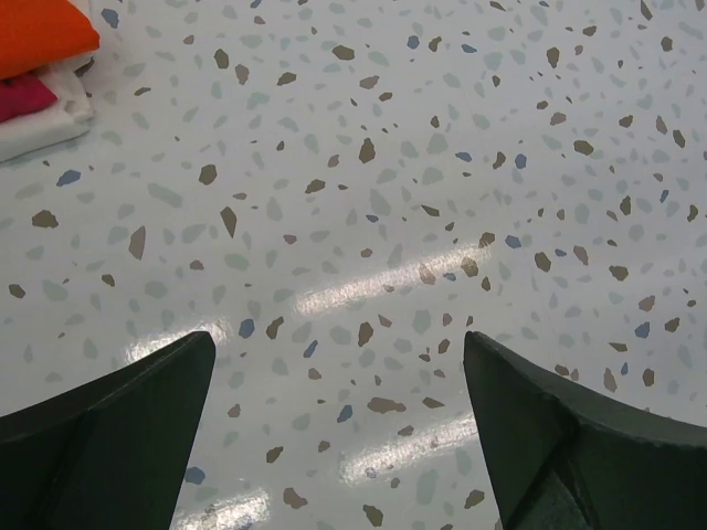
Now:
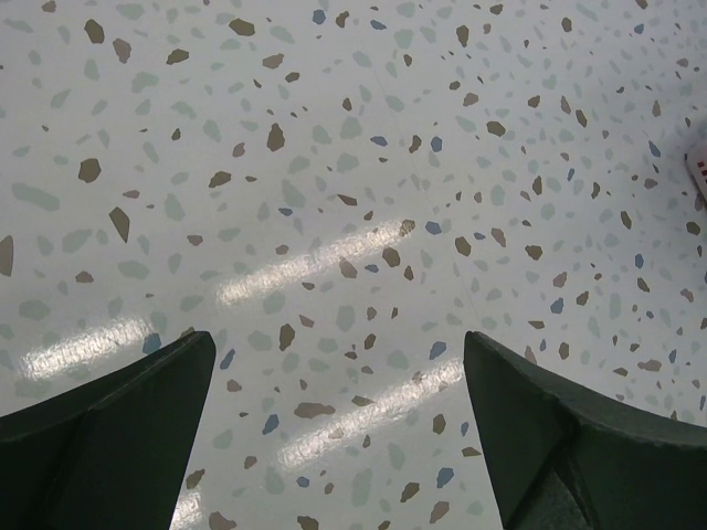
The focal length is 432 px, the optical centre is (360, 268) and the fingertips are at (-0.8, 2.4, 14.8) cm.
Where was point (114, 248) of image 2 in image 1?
[222, 242]
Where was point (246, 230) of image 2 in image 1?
[335, 233]
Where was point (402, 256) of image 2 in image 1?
[480, 267]
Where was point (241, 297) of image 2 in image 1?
[326, 294]
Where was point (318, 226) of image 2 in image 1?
[401, 234]
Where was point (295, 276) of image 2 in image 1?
[377, 278]
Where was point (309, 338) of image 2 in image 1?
[386, 337]
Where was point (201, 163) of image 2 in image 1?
[300, 172]
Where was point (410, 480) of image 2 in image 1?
[475, 488]
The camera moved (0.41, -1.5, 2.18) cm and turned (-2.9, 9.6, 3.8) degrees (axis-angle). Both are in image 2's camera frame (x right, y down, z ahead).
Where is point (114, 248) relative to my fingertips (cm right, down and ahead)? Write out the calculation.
In image 1: (222, 242)
Lens distortion: small, but the shift is too small to rely on once the turn is undone
Depth by eye: about 30.8 cm
Right of the camera: about -17.8 cm
Down from the camera: about -1.4 cm
Offset = (right, down, depth) - fingertips = (-17.8, -1.4, 30.8) - (-0.8, 2.4, 14.8) = (-17.0, -3.8, 16.0) cm
Would closing now pinch that exact spot? no
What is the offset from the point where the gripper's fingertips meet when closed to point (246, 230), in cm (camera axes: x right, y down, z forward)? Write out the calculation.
In image 1: (335, 233)
Lens distortion: small
Without the rotation = (335, 233) rotated by (2.9, -9.6, -3.8) degrees = (258, 214)
Parallax in y = 214 - 230 = -16 px
Pixels from centre = 214 - 268 = -54 px
Depth = (focal length * move down - pixels from centre * move ahead) / parallax = (432 * (-1.5) - (-54) * 2.18) / (-16) = (-648 - (-117.72)) / (-16) = -530.28 / (-16) = 33.1 cm
Right of the camera = (x - centre x) * depth / focal length = (246 - 360) * 33.1 / 432 = -8.7 cm
Down from the camera = (y - centre y) * depth / focal length = (230 - 268) * 33.1 / 432 = -2.9 cm
Offset = (right, down, depth) - fingertips = (-8.7, -2.9, 33.1) - (-0.8, 2.4, 14.8) = (-7.9, -5.3, 18.3) cm
Would closing now pinch that exact spot? no
